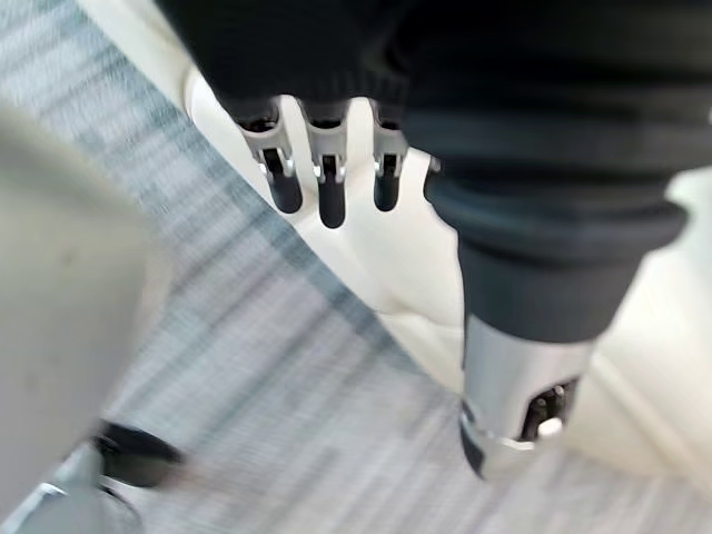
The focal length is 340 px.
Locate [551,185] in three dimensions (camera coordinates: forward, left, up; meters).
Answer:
(0.057, -0.031, 0.015)

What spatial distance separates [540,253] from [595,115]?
2.2 centimetres

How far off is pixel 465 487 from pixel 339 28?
912mm

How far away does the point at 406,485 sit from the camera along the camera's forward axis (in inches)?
27.66

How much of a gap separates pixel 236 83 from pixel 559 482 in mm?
1154

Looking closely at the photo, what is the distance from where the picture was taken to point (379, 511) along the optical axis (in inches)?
26.60

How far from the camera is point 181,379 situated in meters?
0.542

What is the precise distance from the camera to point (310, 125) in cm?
13.6

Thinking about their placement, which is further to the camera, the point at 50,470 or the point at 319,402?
the point at 319,402

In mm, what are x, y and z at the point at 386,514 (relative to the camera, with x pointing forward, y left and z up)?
(682, -39, -479)

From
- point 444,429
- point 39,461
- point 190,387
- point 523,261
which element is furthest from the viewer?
point 444,429

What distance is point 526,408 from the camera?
7.5 cm

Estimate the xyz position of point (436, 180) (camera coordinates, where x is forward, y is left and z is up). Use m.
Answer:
(0.071, -0.015, 0.020)

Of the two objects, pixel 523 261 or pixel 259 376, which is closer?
pixel 523 261

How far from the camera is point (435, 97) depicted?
6.0 centimetres

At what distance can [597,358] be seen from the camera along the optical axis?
0.275 metres

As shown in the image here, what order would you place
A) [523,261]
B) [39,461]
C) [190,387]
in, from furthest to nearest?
[190,387], [39,461], [523,261]

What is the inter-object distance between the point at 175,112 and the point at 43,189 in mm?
519

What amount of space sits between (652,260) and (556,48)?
0.297 m

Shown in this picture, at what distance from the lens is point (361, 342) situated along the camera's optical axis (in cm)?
66.8

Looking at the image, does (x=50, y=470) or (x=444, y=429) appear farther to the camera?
(x=444, y=429)

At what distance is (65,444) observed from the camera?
17.4 cm
